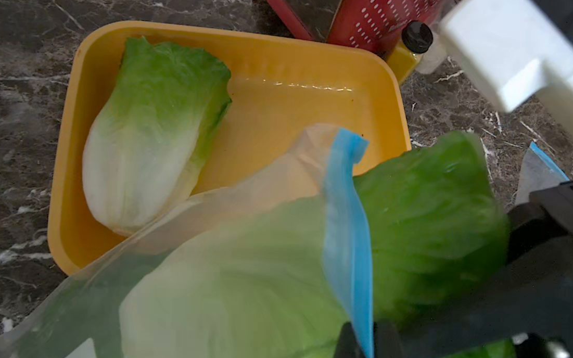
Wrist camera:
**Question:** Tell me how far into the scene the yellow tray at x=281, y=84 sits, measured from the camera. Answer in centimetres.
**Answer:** Somewhere near 48.3 cm.

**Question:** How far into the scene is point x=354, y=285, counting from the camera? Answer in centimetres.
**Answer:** 9.7 cm from the camera.

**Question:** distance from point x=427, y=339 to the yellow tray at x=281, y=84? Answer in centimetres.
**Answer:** ~41.7 cm

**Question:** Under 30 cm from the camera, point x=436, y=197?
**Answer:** Yes

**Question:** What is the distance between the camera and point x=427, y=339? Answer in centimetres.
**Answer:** Its depth is about 10.4 cm.

